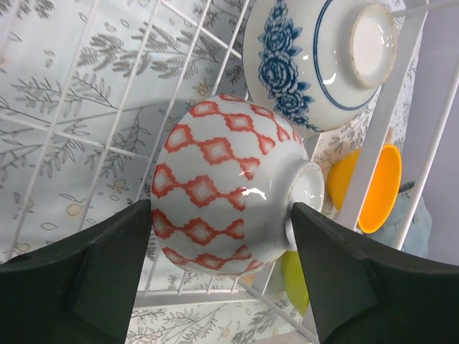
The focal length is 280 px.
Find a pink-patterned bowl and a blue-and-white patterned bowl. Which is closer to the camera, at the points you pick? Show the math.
Pink-patterned bowl: pixel (233, 170), depth: about 12.6 cm
Blue-and-white patterned bowl: pixel (319, 56), depth: about 16.1 cm
Depths: 12.6 < 16.1
Closer: pink-patterned bowl
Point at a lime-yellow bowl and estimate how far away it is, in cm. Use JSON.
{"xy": [292, 271], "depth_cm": 31.2}
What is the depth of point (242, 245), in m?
0.131
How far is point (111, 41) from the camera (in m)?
0.178
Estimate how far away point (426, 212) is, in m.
0.475
